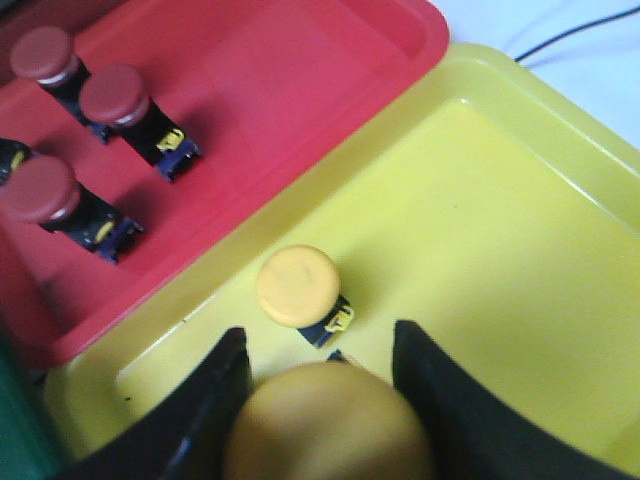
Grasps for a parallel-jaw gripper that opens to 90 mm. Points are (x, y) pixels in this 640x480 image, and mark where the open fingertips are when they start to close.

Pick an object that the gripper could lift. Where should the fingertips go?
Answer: [[98, 156], [180, 96]]

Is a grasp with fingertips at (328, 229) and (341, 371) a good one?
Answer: Yes

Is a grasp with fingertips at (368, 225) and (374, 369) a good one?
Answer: No

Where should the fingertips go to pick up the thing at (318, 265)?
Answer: [[256, 335], [357, 265]]

